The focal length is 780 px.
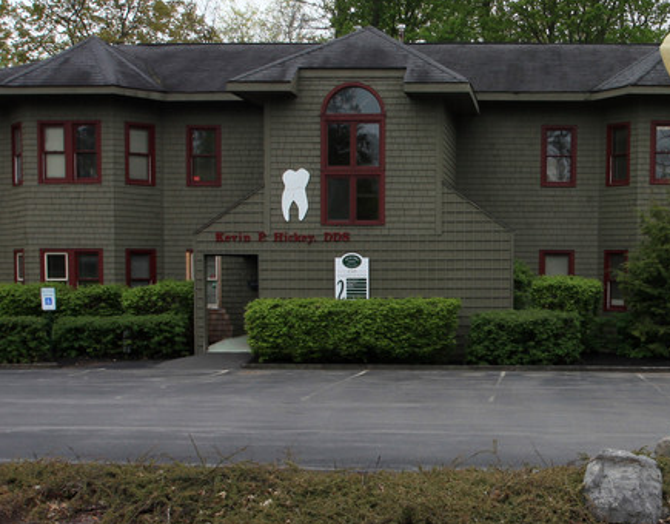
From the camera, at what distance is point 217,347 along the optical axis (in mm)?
19206

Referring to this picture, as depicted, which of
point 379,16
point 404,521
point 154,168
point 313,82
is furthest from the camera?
point 379,16

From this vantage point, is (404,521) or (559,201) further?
(559,201)

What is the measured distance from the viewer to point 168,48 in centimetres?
2312

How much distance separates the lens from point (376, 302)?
16.8 meters

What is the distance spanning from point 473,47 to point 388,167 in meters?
6.87

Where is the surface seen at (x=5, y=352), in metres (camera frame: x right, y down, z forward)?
(-7.52, 2.02, 18.52)

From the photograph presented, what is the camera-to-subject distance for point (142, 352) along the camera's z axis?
18733 millimetres

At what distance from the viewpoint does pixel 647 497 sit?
241 inches

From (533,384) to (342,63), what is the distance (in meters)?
8.33

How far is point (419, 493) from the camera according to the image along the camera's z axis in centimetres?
657

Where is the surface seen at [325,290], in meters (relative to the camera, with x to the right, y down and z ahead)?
(-0.20, 0.63, 17.95)

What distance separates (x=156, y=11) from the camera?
33.0 m

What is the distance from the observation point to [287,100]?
1774 centimetres

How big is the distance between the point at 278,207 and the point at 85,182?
5.49 m

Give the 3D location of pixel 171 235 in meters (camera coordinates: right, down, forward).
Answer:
(-4.38, -0.75, 21.22)

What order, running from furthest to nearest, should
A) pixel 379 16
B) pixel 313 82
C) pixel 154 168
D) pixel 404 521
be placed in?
1. pixel 379 16
2. pixel 154 168
3. pixel 313 82
4. pixel 404 521

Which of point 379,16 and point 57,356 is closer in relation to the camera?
point 57,356

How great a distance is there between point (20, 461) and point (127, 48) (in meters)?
17.2

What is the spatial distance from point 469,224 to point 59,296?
32.7 ft

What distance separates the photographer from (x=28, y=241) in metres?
20.3

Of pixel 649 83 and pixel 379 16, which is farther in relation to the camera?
pixel 379 16

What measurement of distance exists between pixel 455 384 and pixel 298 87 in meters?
7.71
